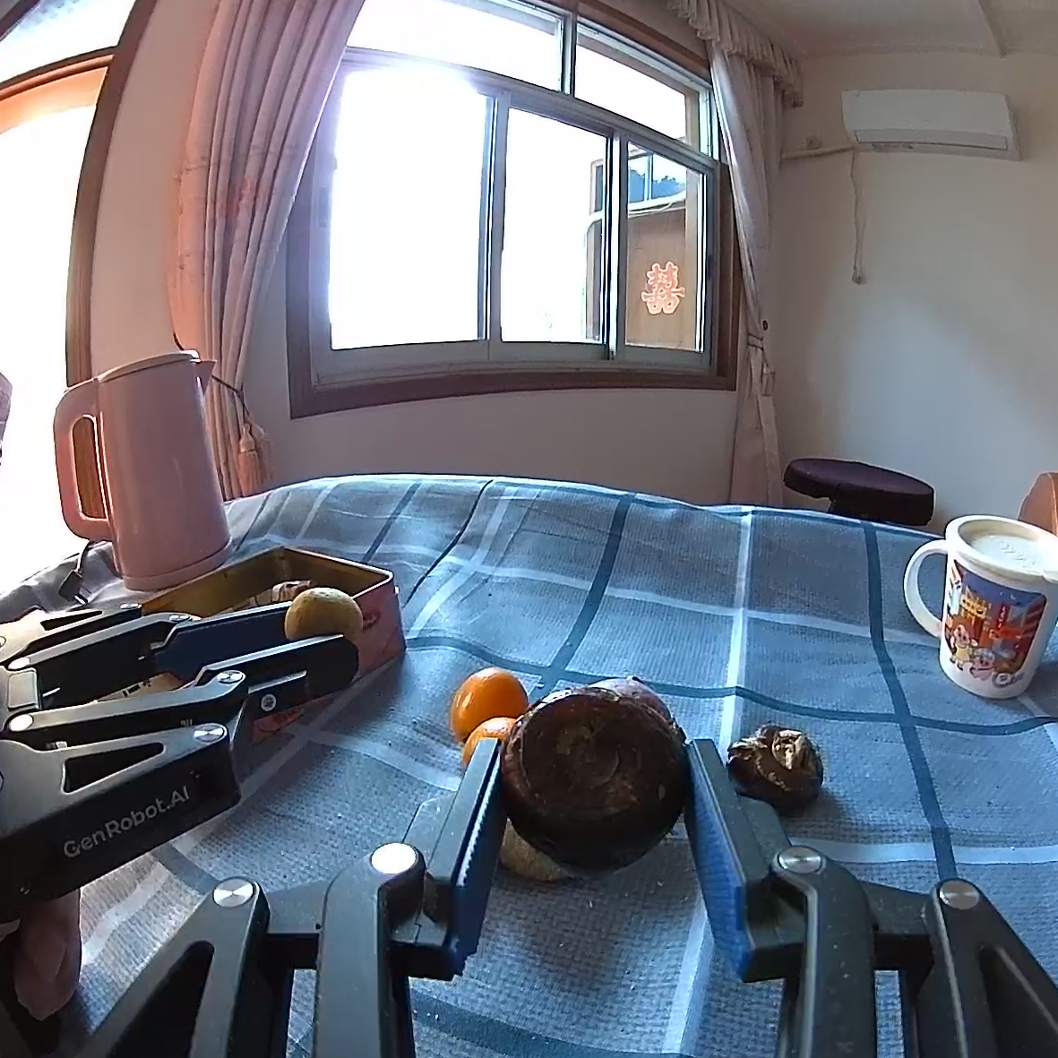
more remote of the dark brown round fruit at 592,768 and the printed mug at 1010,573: printed mug
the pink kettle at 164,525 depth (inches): 16
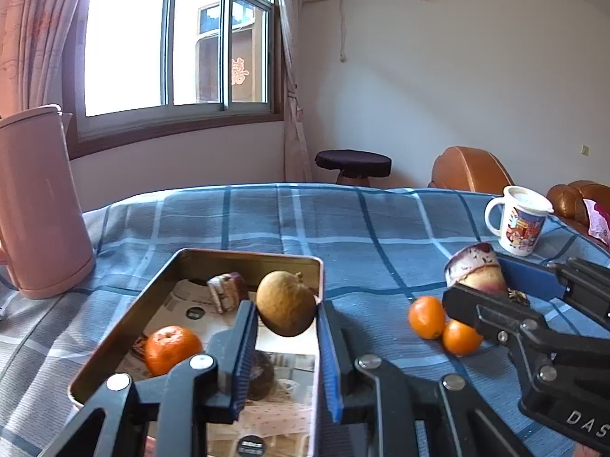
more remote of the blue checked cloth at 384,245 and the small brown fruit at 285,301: blue checked cloth
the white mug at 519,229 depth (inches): 13
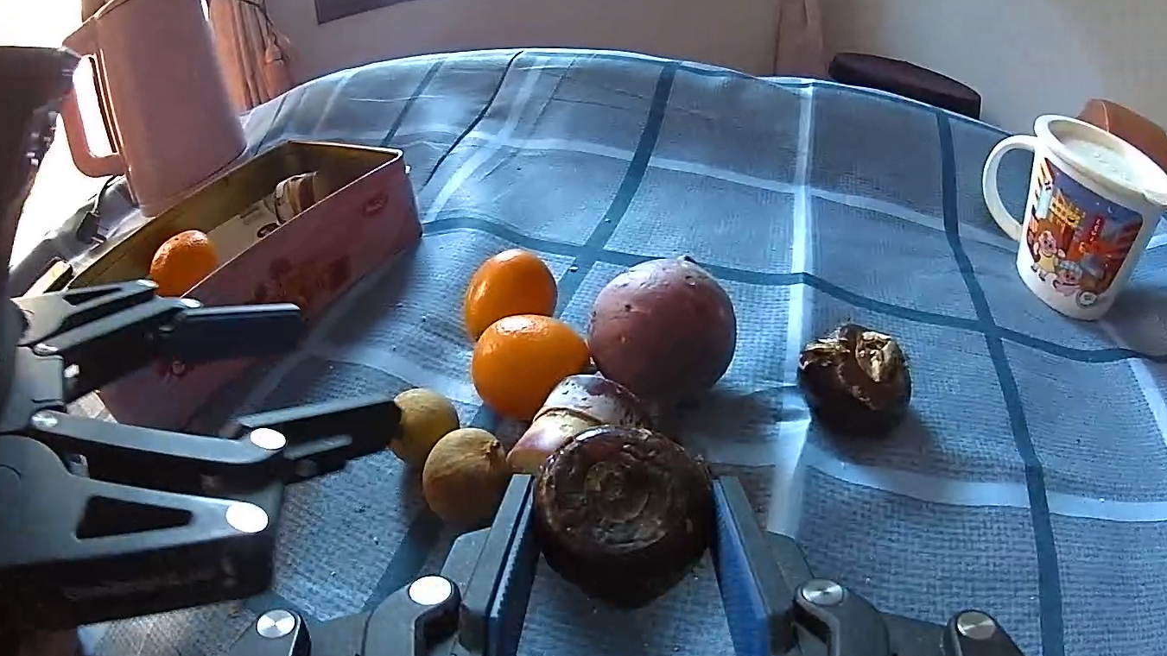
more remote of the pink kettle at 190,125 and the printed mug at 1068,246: pink kettle
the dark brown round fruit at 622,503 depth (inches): 4
